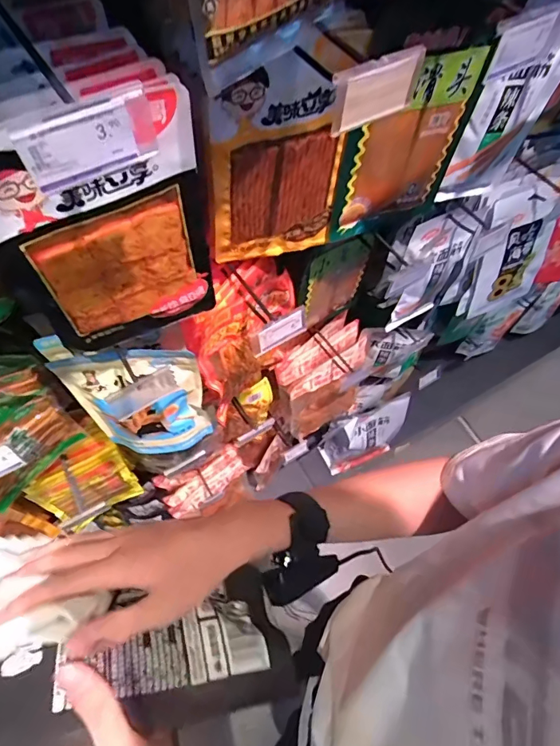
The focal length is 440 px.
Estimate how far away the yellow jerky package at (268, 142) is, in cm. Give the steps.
Edges: (286, 53), (292, 251)
Actual span ≈ 22.6 cm
Span in pixels = √((292 − 286)² + (251 − 53)²) = 198 px
Distance from the camera = focal length × actual span ÷ span in pixels = 440 × 22.6 ÷ 198 = 50.2 cm
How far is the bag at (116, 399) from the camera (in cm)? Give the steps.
Edges: (34, 341), (212, 432)
Actual span ≈ 29.8 cm
Span in pixels = √((212 − 34)² + (432 − 341)²) = 200 px
Distance from the camera = focal length × actual span ÷ span in pixels = 440 × 29.8 ÷ 200 = 65.6 cm
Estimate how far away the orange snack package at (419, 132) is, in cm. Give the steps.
Edges: (489, 46), (328, 240)
Actual span ≈ 32.5 cm
Span in pixels = √((489 − 328)² + (240 − 46)²) = 252 px
Distance from the camera = focal length × actual span ÷ span in pixels = 440 × 32.5 ÷ 252 = 56.7 cm
